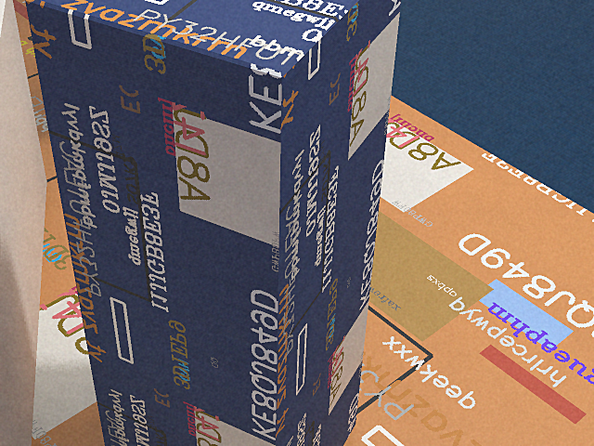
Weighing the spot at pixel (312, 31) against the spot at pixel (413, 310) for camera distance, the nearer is the spot at pixel (312, 31).
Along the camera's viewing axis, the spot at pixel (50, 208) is 20 in out.
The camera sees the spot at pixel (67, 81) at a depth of 10 in.
